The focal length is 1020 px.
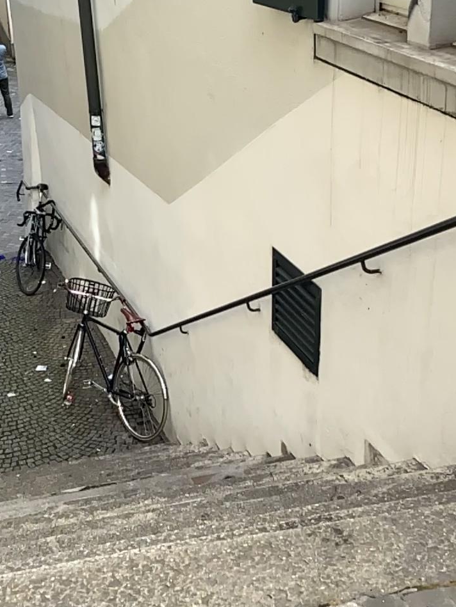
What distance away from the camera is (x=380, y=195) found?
398 cm

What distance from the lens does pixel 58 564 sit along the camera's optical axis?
2488 mm

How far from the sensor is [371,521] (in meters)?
2.53

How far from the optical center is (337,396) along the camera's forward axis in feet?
15.4

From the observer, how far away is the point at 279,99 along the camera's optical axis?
15.2 ft

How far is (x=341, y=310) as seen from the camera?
4509 mm

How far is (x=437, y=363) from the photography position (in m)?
3.75

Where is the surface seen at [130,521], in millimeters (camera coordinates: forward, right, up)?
(3271, -310, -695)

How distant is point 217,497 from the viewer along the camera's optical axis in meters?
3.62

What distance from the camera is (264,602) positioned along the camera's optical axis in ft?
7.34
